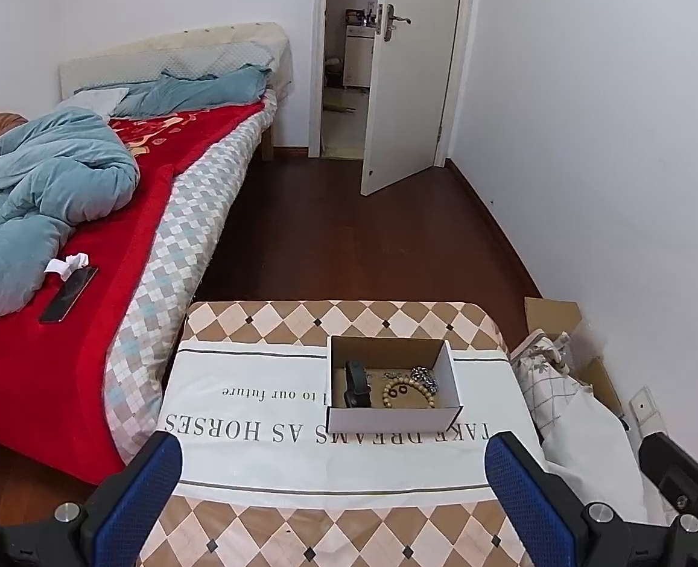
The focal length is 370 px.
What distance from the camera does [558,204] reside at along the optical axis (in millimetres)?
1243

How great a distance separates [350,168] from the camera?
2326 mm

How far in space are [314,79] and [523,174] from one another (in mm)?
1385

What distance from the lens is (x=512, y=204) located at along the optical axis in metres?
1.626

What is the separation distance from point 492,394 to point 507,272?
119.4 centimetres

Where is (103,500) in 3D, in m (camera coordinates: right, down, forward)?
(-0.059, 0.051, 0.063)

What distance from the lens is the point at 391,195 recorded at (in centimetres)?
207.3

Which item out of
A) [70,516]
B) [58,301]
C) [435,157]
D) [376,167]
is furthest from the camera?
[435,157]

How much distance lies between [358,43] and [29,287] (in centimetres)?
486.3

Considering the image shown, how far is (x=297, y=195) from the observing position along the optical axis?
1972 mm

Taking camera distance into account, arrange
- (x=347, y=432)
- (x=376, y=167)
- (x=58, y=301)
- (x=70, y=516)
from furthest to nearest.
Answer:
(x=376, y=167)
(x=58, y=301)
(x=347, y=432)
(x=70, y=516)

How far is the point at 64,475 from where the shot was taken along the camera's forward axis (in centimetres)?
70.9

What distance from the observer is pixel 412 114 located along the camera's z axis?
1972 millimetres

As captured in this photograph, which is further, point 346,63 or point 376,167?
point 346,63

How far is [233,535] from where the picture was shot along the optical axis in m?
0.353

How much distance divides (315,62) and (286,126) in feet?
1.587

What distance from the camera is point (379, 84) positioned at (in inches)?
63.67

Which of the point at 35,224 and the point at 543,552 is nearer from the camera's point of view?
the point at 543,552

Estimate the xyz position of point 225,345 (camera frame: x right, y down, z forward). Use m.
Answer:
(-0.204, 0.101, 0.585)

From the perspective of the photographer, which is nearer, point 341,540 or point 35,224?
point 341,540

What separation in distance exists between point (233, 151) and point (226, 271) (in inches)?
18.91

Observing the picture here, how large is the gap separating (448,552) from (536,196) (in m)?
1.440

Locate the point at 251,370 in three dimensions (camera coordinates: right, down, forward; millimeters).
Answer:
(-153, 134, 554)
